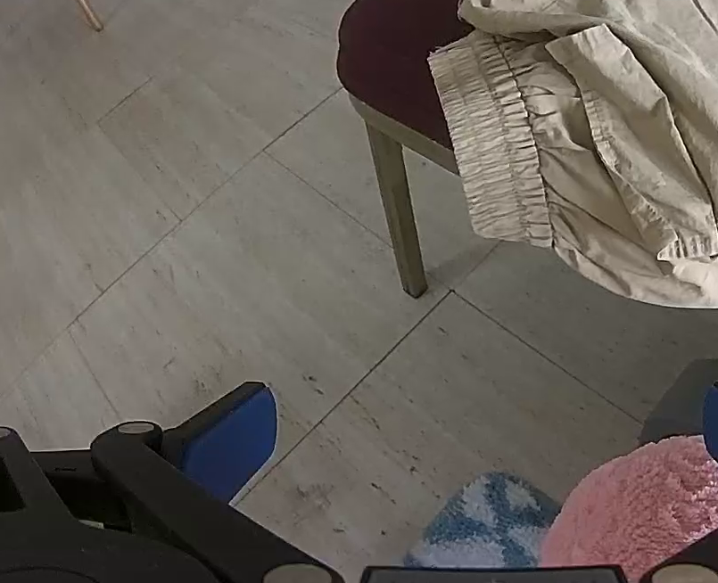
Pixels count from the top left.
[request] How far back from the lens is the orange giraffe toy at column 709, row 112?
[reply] Not in the image
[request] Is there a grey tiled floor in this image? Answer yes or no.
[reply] Yes
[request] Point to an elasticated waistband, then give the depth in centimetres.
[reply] column 492, row 143, 33.1 cm
